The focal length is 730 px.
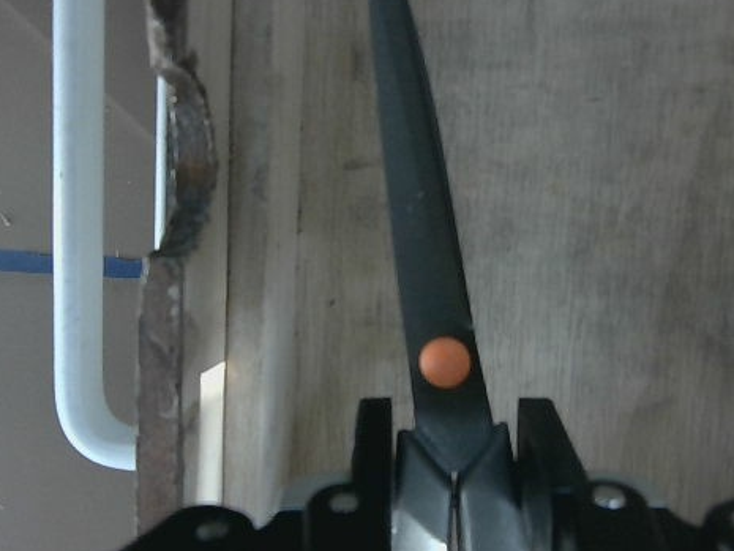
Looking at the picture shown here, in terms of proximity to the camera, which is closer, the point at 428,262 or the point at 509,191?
the point at 428,262

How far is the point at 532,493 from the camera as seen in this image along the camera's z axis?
124 millimetres

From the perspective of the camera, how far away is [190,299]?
16.1cm

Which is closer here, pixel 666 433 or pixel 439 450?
pixel 439 450

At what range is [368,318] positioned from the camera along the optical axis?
0.215 meters

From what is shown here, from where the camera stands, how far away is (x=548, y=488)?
113 mm

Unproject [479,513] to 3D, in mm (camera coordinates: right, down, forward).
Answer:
(20, 42, 129)

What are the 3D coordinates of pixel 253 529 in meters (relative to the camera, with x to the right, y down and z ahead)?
(-0.016, 0.036, 0.106)

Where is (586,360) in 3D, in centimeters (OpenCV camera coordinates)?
(6.3, 2.5, 20.9)

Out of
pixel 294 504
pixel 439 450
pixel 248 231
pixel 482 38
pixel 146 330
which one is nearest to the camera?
pixel 294 504

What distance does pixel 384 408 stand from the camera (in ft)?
0.465

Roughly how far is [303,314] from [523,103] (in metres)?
0.088

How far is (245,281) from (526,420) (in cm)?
8.1

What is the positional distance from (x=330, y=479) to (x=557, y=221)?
0.120 metres

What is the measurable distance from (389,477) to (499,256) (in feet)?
0.350

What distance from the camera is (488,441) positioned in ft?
0.450

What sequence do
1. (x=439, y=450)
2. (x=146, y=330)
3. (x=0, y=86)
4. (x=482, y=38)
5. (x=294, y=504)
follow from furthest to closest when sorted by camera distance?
(x=0, y=86), (x=482, y=38), (x=146, y=330), (x=439, y=450), (x=294, y=504)

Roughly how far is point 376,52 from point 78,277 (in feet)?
0.331

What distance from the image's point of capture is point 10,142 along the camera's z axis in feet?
1.101

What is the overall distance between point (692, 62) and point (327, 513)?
16.4 centimetres

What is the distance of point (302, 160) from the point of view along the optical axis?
0.697 ft

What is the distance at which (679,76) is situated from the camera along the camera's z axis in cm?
19.9

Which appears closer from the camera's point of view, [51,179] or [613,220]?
[613,220]
